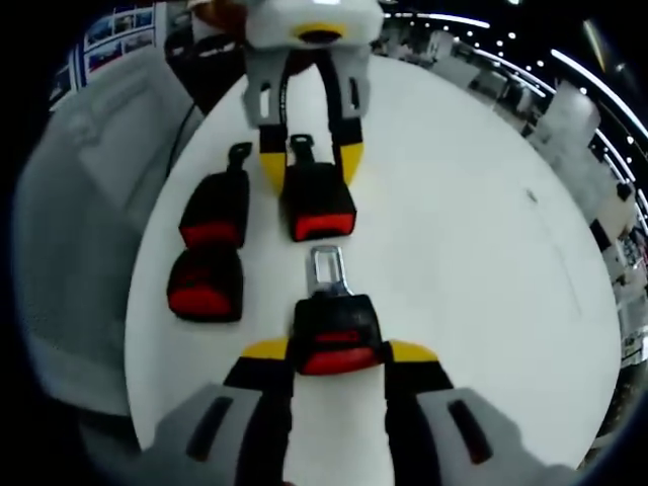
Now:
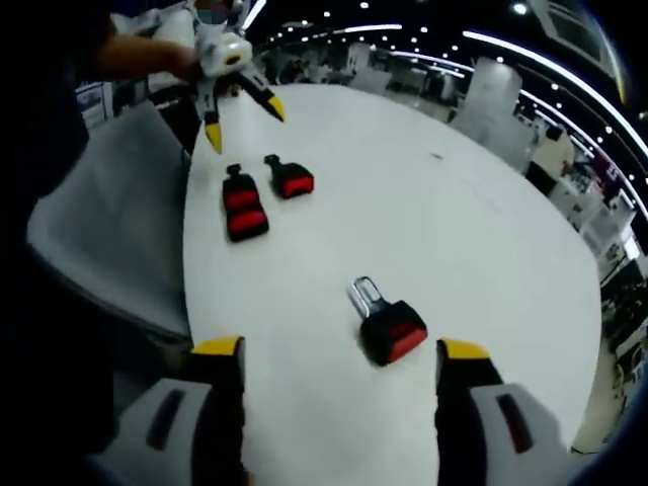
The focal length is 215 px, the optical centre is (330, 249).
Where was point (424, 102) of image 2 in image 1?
[500, 108]
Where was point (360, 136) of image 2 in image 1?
[444, 135]
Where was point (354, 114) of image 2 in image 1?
[436, 103]
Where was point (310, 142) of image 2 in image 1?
[372, 127]
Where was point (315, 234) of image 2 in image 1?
hidden
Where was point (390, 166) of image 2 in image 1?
[481, 201]
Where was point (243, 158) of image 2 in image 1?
hidden
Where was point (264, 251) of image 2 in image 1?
[230, 353]
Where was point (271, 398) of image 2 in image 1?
out of view
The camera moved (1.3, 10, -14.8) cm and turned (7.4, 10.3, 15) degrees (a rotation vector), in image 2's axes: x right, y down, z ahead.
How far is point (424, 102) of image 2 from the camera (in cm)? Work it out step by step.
In image 1: (500, 108)
Lens distortion: too large to triangulate
Estimated depth ≈ 378.8 cm
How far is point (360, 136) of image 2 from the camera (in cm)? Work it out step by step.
In image 1: (444, 135)
Lens distortion: too large to triangulate
Estimated depth ≈ 53.6 cm
